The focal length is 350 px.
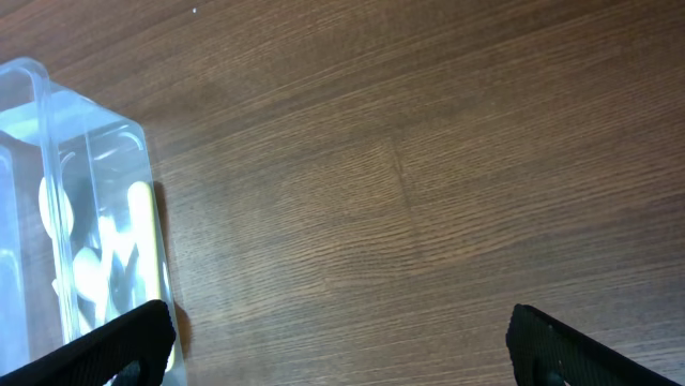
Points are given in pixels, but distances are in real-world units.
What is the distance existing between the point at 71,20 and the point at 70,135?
0.428ft

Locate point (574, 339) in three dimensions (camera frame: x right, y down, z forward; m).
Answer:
(0.049, 0.031, 0.071)

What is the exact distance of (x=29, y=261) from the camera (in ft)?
1.070

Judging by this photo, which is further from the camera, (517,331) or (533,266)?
(533,266)

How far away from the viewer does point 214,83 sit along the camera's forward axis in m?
0.305

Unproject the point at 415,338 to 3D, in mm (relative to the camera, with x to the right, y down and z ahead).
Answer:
(54, 103, 243)

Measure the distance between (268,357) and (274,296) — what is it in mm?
46

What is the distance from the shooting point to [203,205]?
293 millimetres

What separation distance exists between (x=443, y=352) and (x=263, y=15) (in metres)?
0.305

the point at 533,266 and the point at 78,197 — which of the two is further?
the point at 78,197

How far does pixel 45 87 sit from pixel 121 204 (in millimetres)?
113

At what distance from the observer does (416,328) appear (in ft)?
0.800

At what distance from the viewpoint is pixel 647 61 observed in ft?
0.759

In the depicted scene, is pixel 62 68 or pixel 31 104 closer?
pixel 31 104

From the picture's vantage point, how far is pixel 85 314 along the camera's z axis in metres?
0.299

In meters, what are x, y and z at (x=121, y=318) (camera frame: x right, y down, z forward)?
(-0.049, 0.029, 0.078)

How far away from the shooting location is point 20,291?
0.324m

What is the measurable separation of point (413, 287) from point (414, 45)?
18.3 cm

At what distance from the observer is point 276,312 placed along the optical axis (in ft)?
0.878

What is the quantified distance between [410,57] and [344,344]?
0.222m

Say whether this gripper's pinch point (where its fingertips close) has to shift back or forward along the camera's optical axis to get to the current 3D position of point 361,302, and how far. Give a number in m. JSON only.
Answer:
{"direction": "forward", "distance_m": 0.160}

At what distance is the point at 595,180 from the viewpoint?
230mm

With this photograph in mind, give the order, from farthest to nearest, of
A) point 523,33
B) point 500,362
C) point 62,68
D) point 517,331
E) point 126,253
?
point 62,68 > point 126,253 > point 523,33 > point 500,362 > point 517,331

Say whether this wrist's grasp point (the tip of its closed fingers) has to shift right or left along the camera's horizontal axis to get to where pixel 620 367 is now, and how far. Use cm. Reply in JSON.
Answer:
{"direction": "right", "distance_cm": 5.0}

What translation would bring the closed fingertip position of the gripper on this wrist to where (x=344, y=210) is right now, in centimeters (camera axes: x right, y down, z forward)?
(0.4, -2.0, 17.1)

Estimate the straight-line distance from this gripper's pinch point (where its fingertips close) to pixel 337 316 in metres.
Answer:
0.172

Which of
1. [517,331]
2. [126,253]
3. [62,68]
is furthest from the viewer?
[62,68]
